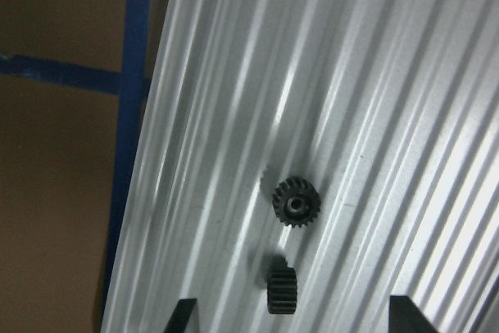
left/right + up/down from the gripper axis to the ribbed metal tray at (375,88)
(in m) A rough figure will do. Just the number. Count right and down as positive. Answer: [0.04, -0.09]
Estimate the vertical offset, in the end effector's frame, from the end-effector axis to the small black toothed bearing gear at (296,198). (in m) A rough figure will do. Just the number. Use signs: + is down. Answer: -0.05
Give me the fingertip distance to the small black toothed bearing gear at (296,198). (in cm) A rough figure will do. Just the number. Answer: 5
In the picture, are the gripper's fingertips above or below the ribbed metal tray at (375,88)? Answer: below
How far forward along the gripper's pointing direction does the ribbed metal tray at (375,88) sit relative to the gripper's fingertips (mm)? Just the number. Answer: 18
